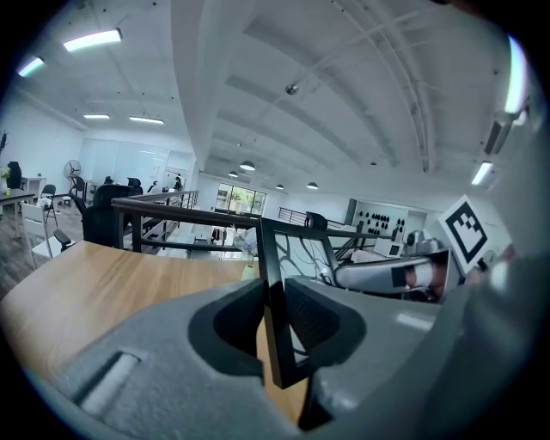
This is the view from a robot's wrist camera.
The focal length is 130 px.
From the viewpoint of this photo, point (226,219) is 82.4 centimetres away.
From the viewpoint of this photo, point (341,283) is 13.3 centimetres away.
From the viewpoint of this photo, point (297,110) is 294.2 centimetres away.
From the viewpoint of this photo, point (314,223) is 97.9 centimetres away.
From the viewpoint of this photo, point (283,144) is 482.7 centimetres away.
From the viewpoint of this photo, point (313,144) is 454.9 centimetres away.
